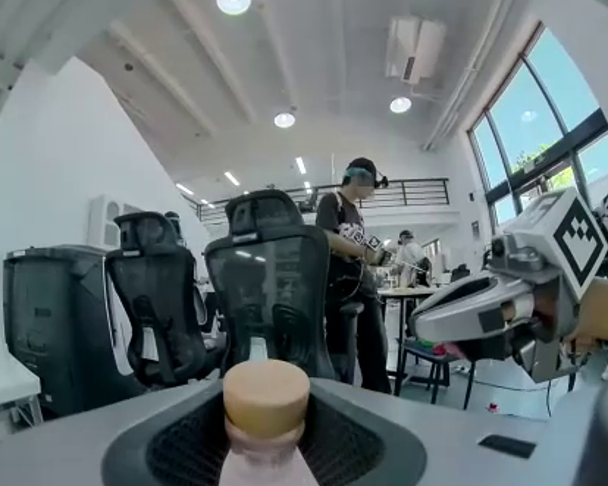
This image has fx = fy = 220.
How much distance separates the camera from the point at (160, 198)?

10.1 feet

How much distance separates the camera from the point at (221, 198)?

21.3 feet

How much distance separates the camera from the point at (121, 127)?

7.5 feet

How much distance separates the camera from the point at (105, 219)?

6.1 feet

